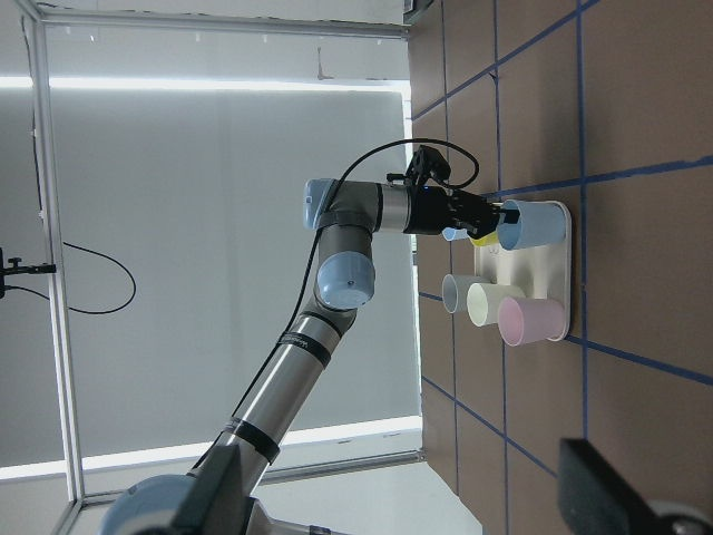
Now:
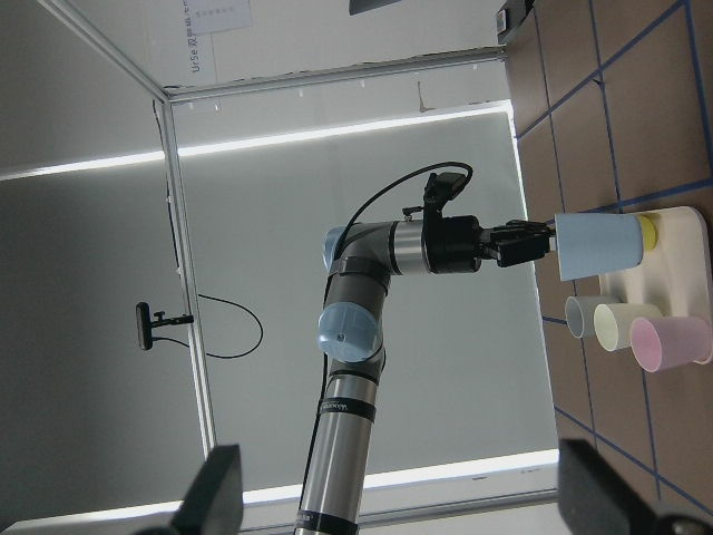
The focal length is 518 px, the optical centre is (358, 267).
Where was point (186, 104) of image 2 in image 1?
[63, 27]
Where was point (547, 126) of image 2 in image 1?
[442, 112]
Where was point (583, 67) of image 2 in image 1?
[481, 60]
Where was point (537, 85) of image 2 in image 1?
[436, 70]
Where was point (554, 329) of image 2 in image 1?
[428, 304]
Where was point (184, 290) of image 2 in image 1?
[46, 236]
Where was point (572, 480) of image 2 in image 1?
on the gripper
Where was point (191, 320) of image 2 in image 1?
[52, 270]
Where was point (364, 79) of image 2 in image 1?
[267, 34]
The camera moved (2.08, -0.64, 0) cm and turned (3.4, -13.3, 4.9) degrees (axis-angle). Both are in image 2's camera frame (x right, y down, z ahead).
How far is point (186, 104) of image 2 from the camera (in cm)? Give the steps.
Match in image 1: (63, 27)
Lens distortion: small
Corrected for the turn = (63, 27) rotated by (-3.4, 13.3, -4.9) degrees = (195, 102)
Shift in x = 195 - 186 = 9 px, too small to triangulate
Depth ≈ 144.8 cm
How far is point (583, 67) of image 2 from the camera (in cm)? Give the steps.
Match in image 1: (481, 60)
Lens distortion: small
Corrected for the turn = (481, 60) rotated by (-3.4, 13.3, -4.9) degrees = (594, 64)
Shift in x = 594 - 583 = 11 px
Pixels from centre = 594 - 358 = 236 px
Depth = (focal length · move right - pixels from centre · move ahead) / shift = (518 · 2.08 - 236 · 0) / 11 = (1077.44 - 0) / 11 = 1077.44 / 11 = 97.9 cm
